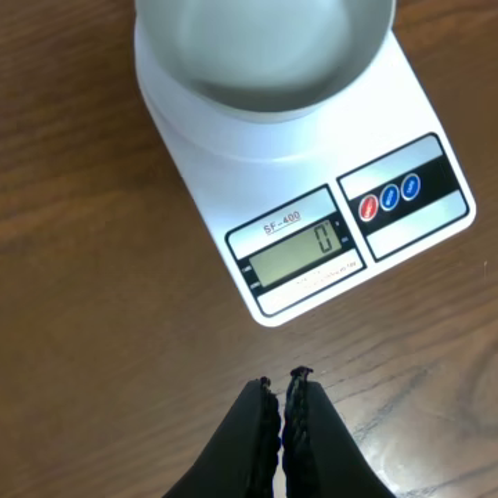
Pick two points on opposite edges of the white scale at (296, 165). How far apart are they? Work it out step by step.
Physical span ≈ 15.0 cm
Edge pixels: (187, 184), (412, 73)
Apparent span = sqrt((412 - 187)^2 + (184 - 73)^2) = 251 px
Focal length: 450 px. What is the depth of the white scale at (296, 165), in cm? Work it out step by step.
Distance from the camera = focal length * physical span / apparent span = 450 * 15.0 / 251 = 26.9 cm
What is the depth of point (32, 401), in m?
0.27
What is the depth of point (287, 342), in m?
0.28
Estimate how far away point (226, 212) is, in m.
0.26
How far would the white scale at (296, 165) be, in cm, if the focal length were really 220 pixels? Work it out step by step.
Distance from the camera = focal length * physical span / apparent span = 220 * 15.0 / 251 = 13.1 cm
